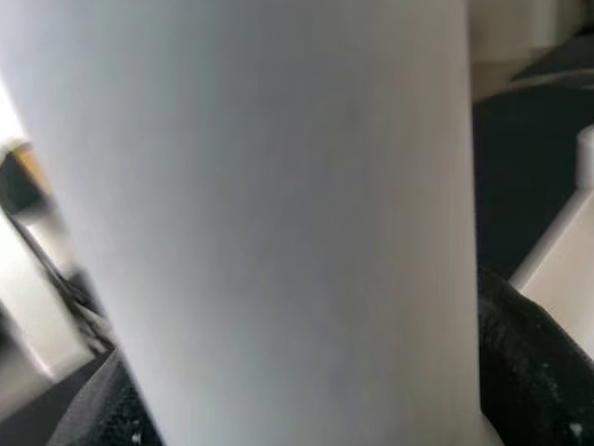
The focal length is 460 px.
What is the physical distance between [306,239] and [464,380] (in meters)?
0.03

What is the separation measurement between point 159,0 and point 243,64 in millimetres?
10

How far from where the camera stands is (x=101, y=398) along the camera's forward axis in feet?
0.20

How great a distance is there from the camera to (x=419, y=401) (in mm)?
56

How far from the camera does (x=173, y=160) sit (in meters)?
0.05

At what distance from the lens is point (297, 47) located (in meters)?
0.05

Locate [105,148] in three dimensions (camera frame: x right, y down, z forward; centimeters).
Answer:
(-2.1, -0.8, 5.1)

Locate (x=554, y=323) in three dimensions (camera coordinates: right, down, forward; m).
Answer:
(0.037, 0.014, 0.066)

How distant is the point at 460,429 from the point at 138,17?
6.2 centimetres

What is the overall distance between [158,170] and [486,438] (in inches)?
2.19

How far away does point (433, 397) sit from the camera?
57 mm

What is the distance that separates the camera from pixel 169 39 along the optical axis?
4.6cm

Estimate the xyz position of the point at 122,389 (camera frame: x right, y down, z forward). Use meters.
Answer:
(-0.024, 0.023, 0.061)

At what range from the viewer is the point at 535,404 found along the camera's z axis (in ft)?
0.19

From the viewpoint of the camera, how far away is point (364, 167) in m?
0.05

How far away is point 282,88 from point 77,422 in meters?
0.05

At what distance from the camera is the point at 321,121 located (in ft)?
0.16
